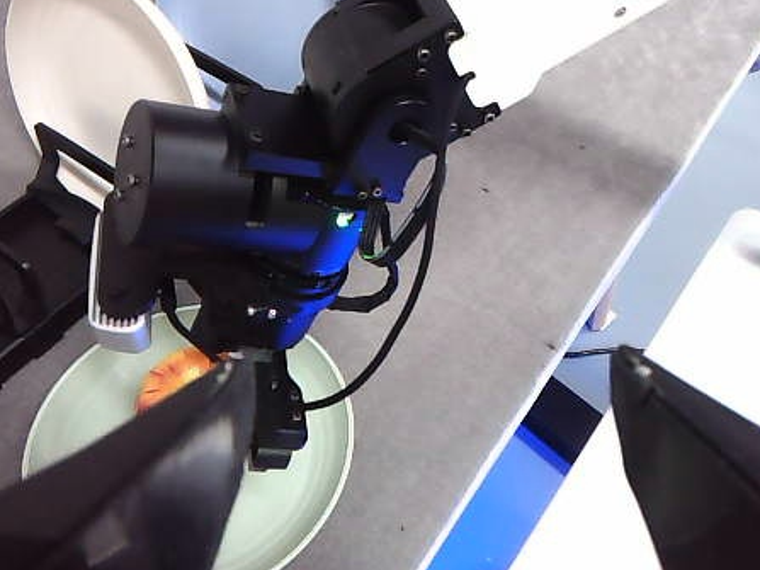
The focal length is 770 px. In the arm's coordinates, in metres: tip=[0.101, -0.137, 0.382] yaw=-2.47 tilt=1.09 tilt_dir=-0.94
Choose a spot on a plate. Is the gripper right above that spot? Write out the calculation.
Plate: pixel (311, 490)
Where the gripper would land: below the image
Error right in the image: about -0.050 m
Error up in the image: about 0.128 m
Image right, in the arm's axes = (cos(yaw), sin(yaw)) = (cos(-2.47), sin(-2.47)) = (-0.783, -0.622)
Image up, in the arm's axes = (-sin(yaw), cos(yaw)) = (0.622, -0.783)
Move = error right * image right + error up * image up = -0.050 * (-0.783, -0.622) + 0.128 * (0.622, -0.783) = (0.119, -0.069) m
Goal = tip + move = (0.101, -0.137) + (0.119, -0.069) = (0.220, -0.206) m
Length of the move = sqrt(0.119^2 + (-0.069)^2) = 0.138 m
Lined up (within 0.02 m)? 0.138 >= 0.02, so no
